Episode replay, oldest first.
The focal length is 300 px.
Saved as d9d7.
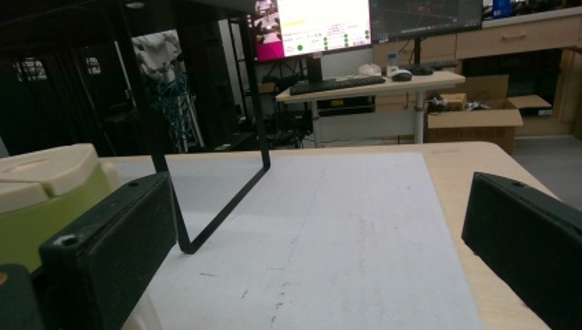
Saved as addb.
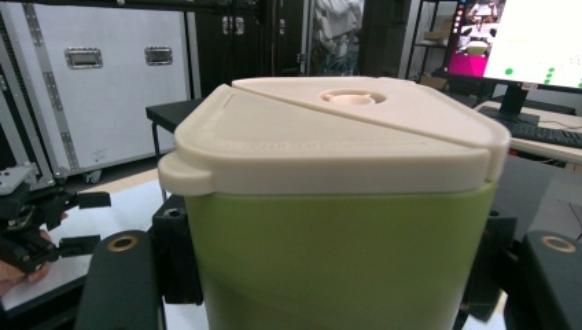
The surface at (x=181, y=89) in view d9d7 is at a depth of 92.5in.
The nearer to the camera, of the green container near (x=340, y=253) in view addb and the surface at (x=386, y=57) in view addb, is the green container near (x=340, y=253) in view addb.
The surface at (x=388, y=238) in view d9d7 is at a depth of 9.5in.
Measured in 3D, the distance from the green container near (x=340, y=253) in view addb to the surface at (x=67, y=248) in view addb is 15.8in.
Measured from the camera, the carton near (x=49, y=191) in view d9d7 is 3.6in away.
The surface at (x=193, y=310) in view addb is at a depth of 14.4in.
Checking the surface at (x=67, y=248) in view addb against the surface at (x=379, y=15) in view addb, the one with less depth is the surface at (x=67, y=248) in view addb.
